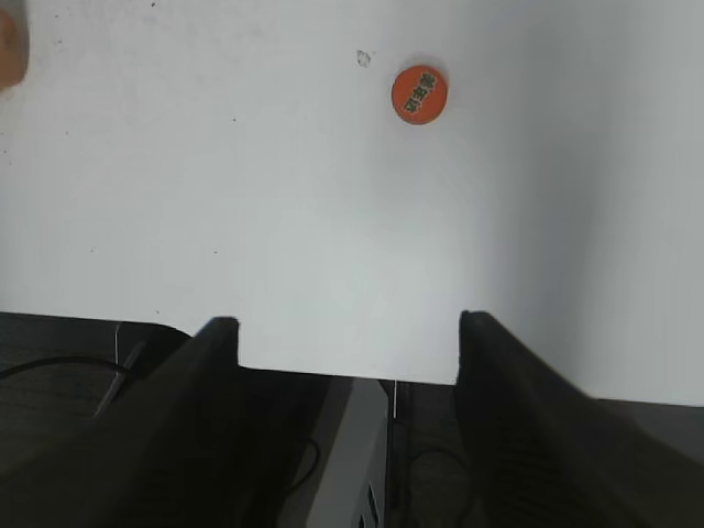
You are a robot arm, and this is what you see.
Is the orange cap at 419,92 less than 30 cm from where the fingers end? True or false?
true

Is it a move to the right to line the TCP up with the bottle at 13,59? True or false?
false

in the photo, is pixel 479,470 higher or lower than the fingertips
lower

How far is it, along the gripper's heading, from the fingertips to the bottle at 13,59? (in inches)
about 8.9 in

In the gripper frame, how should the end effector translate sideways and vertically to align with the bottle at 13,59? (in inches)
7.2 in left, then 1.6 in up

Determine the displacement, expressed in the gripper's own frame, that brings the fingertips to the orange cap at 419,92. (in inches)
1.5 in right, then 1.2 in up, then 7.1 in forward

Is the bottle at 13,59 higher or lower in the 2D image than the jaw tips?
higher

